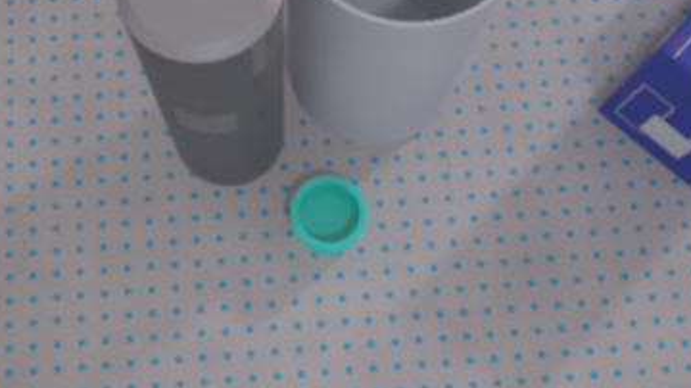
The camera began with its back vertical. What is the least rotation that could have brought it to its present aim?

72°

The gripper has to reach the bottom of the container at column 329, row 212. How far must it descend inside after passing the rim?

0.6 inches

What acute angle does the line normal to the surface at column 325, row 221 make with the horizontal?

90°

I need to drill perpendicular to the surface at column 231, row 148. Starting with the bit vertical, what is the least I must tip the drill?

90°

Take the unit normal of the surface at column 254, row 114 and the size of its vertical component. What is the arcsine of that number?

0°

